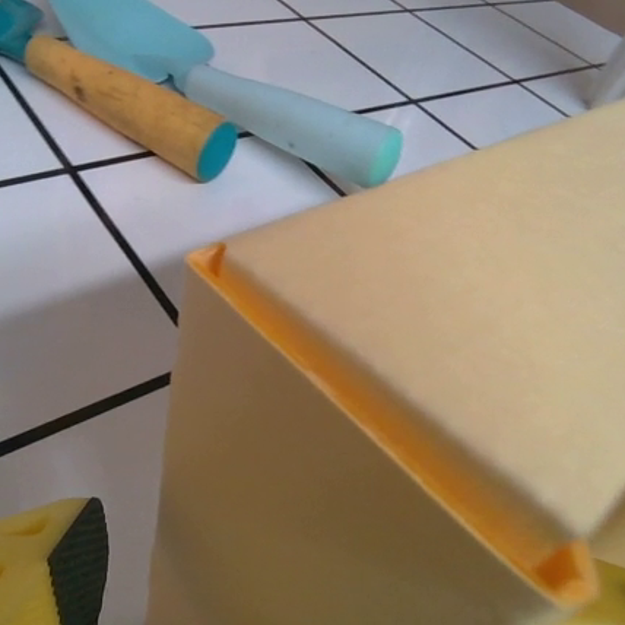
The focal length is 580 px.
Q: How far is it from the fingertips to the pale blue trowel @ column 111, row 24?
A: About 261 millimeters
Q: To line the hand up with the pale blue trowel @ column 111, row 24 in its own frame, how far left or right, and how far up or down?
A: Left 59 millimeters / up 75 millimeters
